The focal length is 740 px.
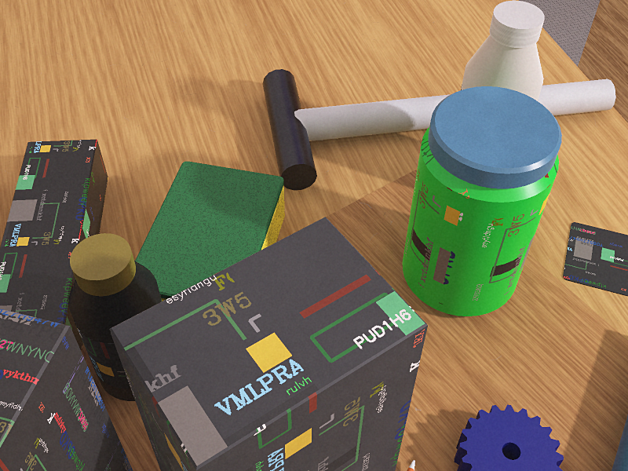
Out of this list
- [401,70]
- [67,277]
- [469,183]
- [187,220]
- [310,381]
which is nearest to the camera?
[310,381]

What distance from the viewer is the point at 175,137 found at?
0.583m

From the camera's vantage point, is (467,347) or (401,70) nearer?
(467,347)

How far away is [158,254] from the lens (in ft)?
1.497

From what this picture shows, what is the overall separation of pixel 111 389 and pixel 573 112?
40.9 centimetres

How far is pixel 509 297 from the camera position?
1.558ft

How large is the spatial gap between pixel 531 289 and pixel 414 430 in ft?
0.433

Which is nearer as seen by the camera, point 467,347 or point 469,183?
point 469,183

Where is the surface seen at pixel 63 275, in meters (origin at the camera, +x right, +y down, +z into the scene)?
(-0.150, 0.024, 0.444)

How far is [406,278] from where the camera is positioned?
0.484 metres

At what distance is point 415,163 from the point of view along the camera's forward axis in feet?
1.858

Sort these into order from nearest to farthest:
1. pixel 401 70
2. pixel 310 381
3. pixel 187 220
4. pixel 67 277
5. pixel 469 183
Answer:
pixel 310 381 → pixel 469 183 → pixel 67 277 → pixel 187 220 → pixel 401 70

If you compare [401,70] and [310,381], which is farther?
[401,70]

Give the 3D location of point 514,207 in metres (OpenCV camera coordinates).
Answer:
(0.106, -0.015, 0.393)

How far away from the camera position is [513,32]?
17.15 inches

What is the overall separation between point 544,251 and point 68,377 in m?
0.373

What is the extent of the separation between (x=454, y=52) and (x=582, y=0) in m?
1.666

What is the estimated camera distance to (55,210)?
1.569 ft

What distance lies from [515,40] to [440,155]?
0.102 m

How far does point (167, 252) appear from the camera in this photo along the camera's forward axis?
45.7 cm

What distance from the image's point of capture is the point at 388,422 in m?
0.315

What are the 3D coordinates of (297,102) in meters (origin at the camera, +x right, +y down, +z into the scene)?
(-0.013, -0.103, 0.578)

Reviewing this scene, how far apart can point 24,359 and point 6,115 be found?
44.5 cm
